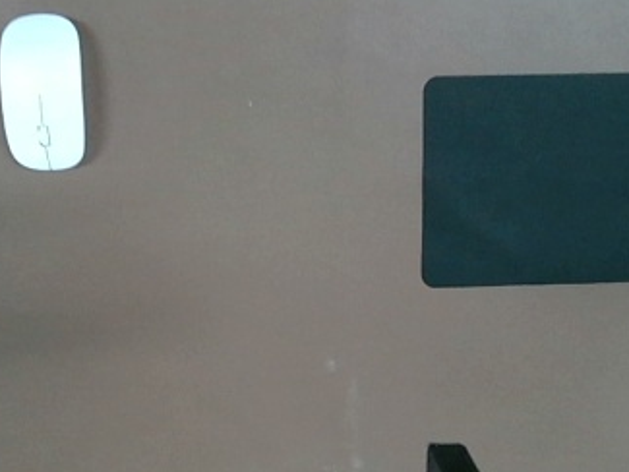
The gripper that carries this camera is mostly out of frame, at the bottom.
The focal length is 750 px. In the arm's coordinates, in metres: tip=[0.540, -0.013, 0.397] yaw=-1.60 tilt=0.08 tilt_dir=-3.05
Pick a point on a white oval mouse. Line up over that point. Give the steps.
White oval mouse: at (41, 51)
Going straight down, the gripper lands at: (236, 169)
Offset right in the image ≈ -0.137 m
Offset up in the image ≈ 0.091 m
Image right, in the arm's axes = (cos(yaw), sin(yaw)) = (cos(-1.60), sin(-1.60)) = (-0.029, -1.000)
Image up, in the arm's axes = (-sin(yaw), cos(yaw)) = (1.000, -0.029)
Move = offset right * image right + offset up * image up = -0.137 * (-0.029, -1.000) + 0.091 * (1.000, -0.029) = (0.095, 0.134) m
New position = tip + move = (0.540, -0.013) + (0.095, 0.134) = (0.635, 0.121) m
Length of the move = sqrt(0.095^2 + 0.134^2) = 0.164 m
Already lined up (within 0.02 m)? 0.164 >= 0.02, so no
